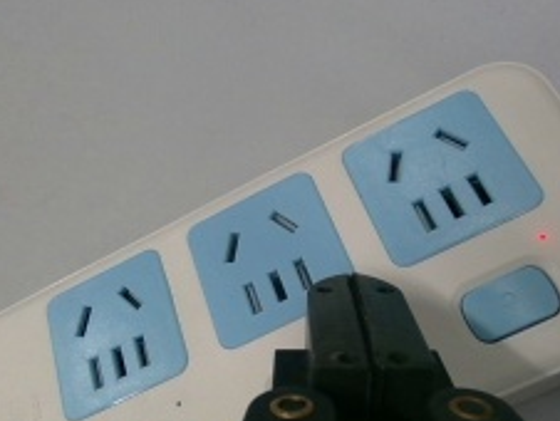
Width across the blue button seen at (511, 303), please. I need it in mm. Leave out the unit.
11
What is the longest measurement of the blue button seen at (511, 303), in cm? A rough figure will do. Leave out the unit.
2
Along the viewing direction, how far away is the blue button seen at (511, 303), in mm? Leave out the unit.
104
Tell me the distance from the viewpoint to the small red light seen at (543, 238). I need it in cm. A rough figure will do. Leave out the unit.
11
